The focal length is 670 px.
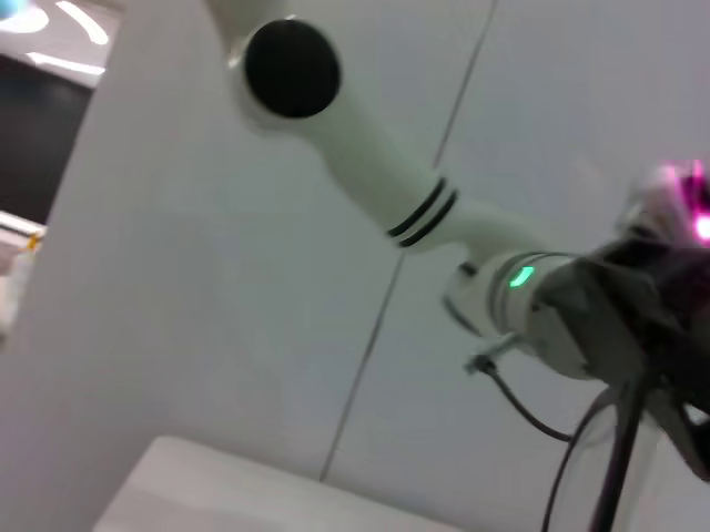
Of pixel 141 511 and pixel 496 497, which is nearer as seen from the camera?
pixel 141 511

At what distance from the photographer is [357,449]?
0.75 m

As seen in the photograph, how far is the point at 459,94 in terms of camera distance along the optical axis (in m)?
0.73

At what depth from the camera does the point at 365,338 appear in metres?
0.74

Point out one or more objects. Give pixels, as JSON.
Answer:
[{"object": "glasses", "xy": [605, 467]}]

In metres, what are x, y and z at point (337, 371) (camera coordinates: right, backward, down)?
(-0.027, -0.736, 0.114)

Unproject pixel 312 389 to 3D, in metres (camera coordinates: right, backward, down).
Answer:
(-0.055, -0.733, 0.133)

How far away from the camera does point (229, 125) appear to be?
691 mm

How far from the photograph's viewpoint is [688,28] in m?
0.77

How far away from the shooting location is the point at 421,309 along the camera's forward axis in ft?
2.45

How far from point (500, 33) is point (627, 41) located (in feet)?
0.49

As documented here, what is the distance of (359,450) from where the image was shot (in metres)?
0.75

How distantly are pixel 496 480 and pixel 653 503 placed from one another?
18.7cm

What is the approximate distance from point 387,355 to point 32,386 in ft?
1.20

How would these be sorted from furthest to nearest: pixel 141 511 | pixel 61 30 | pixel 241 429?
1. pixel 61 30
2. pixel 241 429
3. pixel 141 511

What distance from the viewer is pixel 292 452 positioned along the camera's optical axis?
737 millimetres

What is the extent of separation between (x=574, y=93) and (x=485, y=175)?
0.14 m

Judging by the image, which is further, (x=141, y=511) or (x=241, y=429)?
(x=241, y=429)
